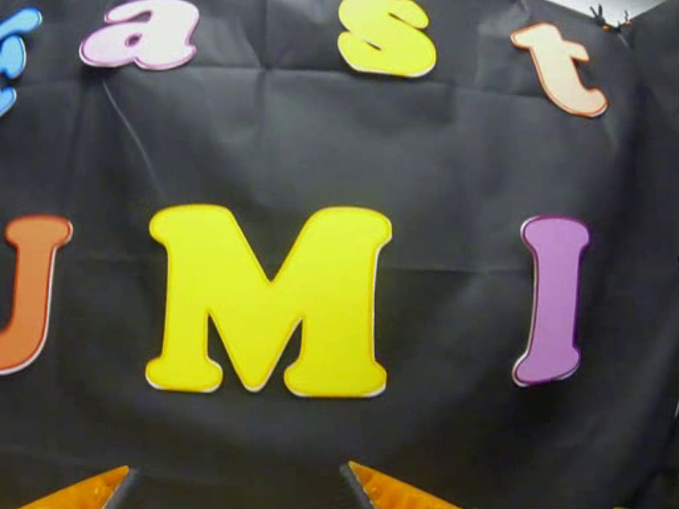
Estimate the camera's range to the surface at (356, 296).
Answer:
Around 573 millimetres
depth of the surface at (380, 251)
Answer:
Around 593 millimetres
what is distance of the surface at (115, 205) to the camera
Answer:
Around 539 millimetres
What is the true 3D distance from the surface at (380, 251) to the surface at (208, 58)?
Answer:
Around 433 millimetres
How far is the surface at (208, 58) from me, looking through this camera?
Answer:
Around 580 millimetres
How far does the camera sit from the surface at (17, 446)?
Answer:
Around 438 millimetres
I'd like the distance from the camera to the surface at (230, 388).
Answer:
Around 522 millimetres
